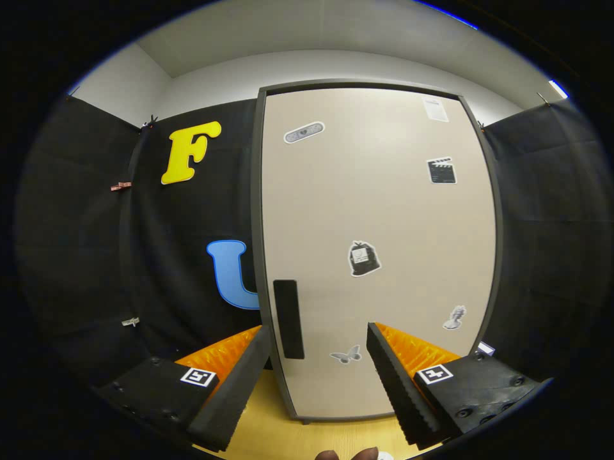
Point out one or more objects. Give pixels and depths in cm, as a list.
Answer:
- dark handle [288,318]: 27.0 cm
- closed shoe cabinet door [378,211]: 25.6 cm

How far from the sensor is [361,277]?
26.0 cm

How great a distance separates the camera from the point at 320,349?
10.52 inches

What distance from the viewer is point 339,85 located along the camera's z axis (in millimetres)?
260

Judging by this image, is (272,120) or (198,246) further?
(198,246)

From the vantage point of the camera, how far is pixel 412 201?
25.0 centimetres

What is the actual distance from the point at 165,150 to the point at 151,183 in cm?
18.3

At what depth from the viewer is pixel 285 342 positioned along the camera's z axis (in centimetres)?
27.1

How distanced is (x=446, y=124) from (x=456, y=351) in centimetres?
44.6

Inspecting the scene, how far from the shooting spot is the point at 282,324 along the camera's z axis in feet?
0.89

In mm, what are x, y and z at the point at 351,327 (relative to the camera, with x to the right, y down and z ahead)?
(61, 158, 262)

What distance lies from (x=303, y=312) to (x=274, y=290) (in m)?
0.05

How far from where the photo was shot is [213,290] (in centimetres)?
74.9

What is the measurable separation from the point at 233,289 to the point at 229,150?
0.61 metres

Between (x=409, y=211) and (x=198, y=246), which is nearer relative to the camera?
(x=409, y=211)

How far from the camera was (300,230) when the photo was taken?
0.27 metres

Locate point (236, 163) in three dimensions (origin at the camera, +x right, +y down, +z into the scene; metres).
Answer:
(-0.271, -0.292, 0.741)
